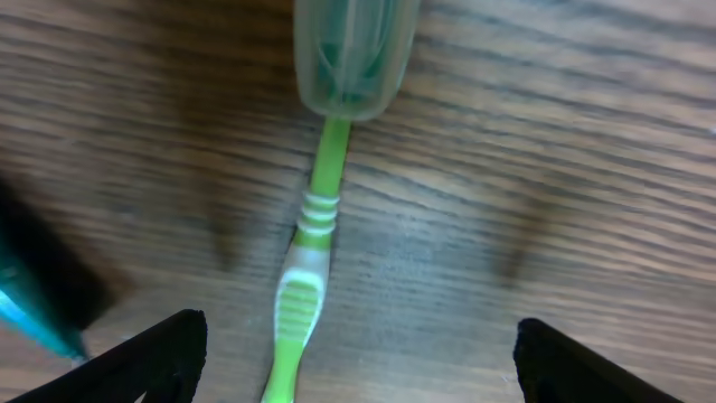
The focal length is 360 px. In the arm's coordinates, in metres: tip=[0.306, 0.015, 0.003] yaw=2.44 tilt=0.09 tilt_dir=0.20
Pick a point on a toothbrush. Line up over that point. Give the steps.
Toothbrush: pixel (308, 279)
Spot straight below the gripper: (358, 293)
Error right in the picture ≈ -0.011 m
Error up in the picture ≈ 0.015 m
Picture right, in the arm's axes = (cos(yaw), sin(yaw)) = (cos(2.44), sin(2.44)) = (-0.764, 0.645)
Picture up, in the arm's axes = (-sin(yaw), cos(yaw)) = (-0.645, -0.764)
Move = error right × picture right + error up × picture up = -0.011 × (-0.764, 0.645) + 0.015 × (-0.645, -0.764) = (-0.001, -0.019) m
Target = tip + move = (0.306, 0.015) + (-0.001, -0.019) = (0.305, -0.004) m
Length of the move = √((-0.001)² + (-0.019)²) = 0.019 m
Lined up to begin with (within 0.02 m)? 0.019 < 0.02, so yes
